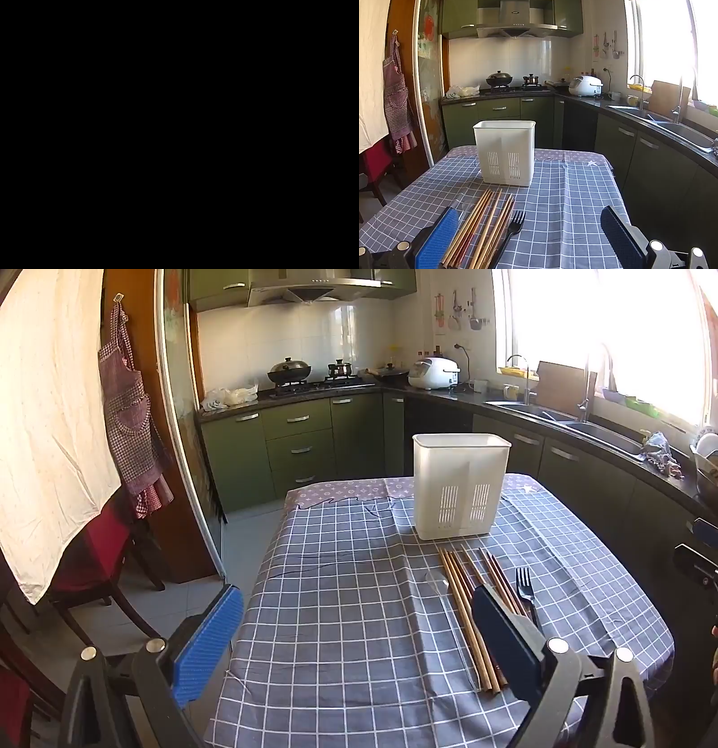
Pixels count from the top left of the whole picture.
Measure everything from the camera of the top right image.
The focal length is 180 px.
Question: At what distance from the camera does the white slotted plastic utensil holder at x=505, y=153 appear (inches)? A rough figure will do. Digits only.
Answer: 16

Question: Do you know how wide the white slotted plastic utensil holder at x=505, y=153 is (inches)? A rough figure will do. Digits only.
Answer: 6

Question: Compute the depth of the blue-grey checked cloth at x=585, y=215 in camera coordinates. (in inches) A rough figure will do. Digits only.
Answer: 14

